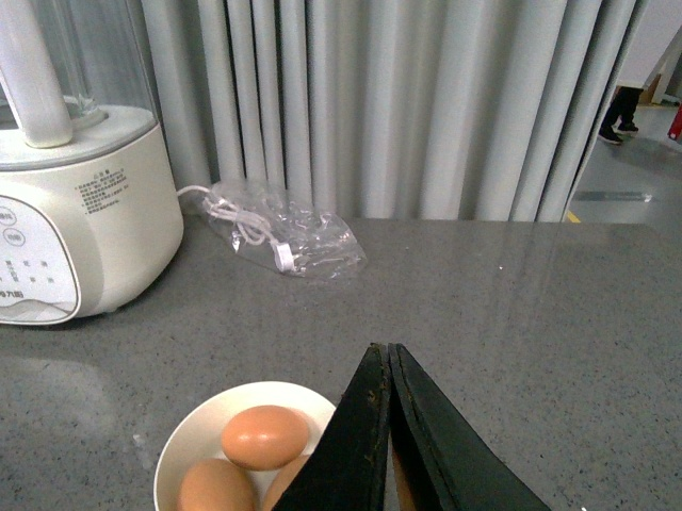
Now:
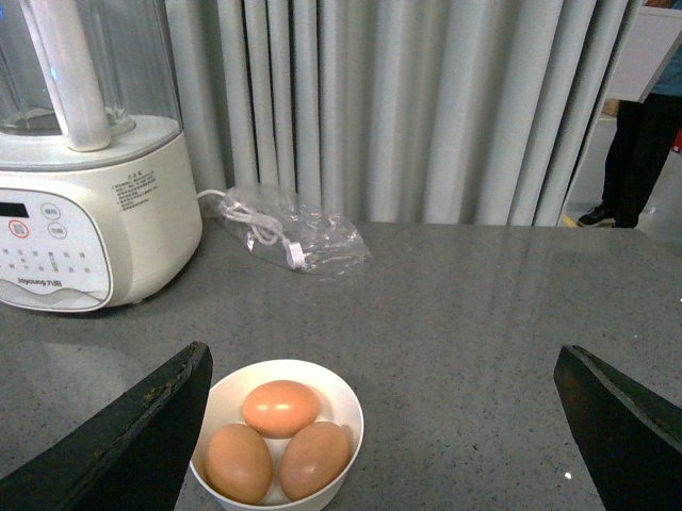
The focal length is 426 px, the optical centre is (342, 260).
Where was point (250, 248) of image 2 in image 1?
[236, 249]
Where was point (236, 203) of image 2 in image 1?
[220, 200]
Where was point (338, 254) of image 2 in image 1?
[329, 256]
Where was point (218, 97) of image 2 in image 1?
[200, 86]
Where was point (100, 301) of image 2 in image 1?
[68, 313]
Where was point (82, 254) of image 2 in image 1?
[44, 263]
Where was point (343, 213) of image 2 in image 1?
[335, 210]
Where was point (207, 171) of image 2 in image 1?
[189, 165]
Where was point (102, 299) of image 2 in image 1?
[70, 311]
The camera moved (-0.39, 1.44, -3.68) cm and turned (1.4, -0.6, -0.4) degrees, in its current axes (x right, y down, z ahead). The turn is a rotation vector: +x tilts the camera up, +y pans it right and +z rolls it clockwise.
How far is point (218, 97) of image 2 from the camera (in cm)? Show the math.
Match in image 1: (200, 86)
Lens distortion: small
With the camera's turn undone = (200, 86) rotated by (-1.4, 0.6, 0.4) degrees = (207, 98)
Parallax in x = 207 − 218 = -11 px
Pixels from centre = 207 − 342 = -135 px
Depth = (focal length × move right − pixels from centre × move ahead) / parallax = (426 × (-0.39) − (-135) × (-3.68)) / (-11) = (-166.14 − 496.8) / (-11) = -662.94 / (-11) = 60.3 cm
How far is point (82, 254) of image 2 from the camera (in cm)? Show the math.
Match in image 1: (44, 263)
Lens distortion: small
With the camera's turn undone = (44, 263) rotated by (-1.4, 0.6, 0.4) degrees = (50, 271)
Parallax in x = 50 − 82 = -32 px
Pixels from centre = 50 − 342 = -292 px
Depth = (focal length × move right − pixels from centre × move ahead) / parallax = (426 × (-0.39) − (-292) × (-3.68)) / (-32) = (-166.14 − 1074.56) / (-32) = -1240.7 / (-32) = 38.8 cm
